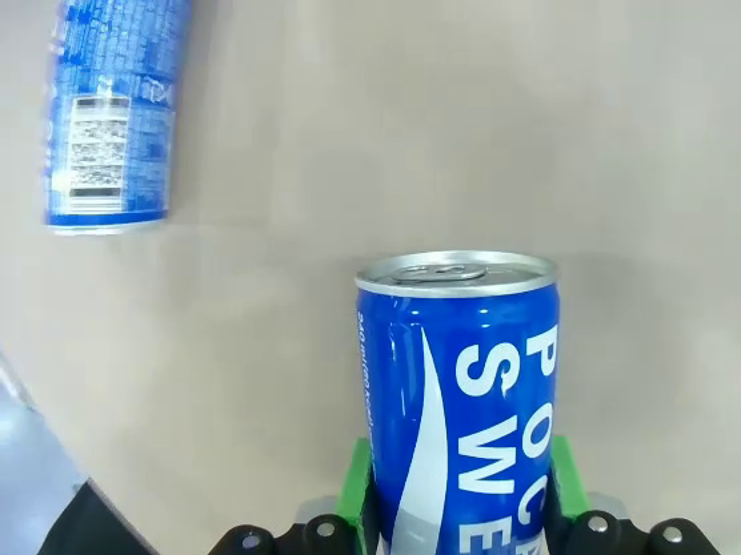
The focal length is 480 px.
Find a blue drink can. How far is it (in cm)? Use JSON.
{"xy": [457, 325], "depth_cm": 10.0}
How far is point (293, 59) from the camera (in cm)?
16.0
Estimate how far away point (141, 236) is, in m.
0.183
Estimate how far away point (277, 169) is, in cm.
17.3
